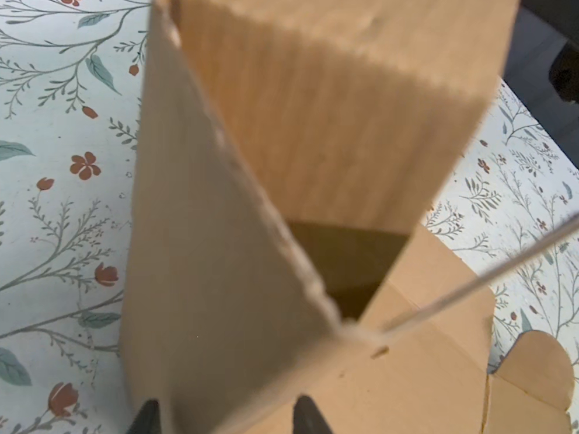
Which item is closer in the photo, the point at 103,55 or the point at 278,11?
the point at 278,11

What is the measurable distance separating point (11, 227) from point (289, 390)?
0.17m

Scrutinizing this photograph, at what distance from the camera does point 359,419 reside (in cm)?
22.4

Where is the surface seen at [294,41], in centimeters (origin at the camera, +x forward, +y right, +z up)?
(5.3, 0.0, 2.2)

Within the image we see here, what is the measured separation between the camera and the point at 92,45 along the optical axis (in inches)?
9.47

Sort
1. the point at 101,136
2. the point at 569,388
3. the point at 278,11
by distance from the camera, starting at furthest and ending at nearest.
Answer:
the point at 569,388, the point at 101,136, the point at 278,11

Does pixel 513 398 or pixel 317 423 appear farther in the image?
pixel 513 398

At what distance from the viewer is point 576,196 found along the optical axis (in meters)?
0.54

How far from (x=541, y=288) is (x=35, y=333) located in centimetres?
40.6

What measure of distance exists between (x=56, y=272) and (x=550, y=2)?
0.20m

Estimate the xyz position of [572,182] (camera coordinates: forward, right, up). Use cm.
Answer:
(55.5, 34.6, 4.2)

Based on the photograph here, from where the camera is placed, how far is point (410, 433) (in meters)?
0.24

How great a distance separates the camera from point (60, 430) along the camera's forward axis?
0.487 ft

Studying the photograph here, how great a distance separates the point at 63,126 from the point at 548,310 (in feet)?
1.34

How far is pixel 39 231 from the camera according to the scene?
17.4cm

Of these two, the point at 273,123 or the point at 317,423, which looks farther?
the point at 317,423

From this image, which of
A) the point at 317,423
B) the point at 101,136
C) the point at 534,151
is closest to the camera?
the point at 317,423

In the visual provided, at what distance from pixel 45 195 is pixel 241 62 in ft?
0.57

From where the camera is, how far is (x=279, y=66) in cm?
5.5

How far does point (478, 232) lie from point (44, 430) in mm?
360

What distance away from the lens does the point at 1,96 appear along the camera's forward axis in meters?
0.19

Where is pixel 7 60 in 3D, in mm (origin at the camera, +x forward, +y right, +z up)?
(202, -164, 85)

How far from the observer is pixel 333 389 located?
0.22 meters
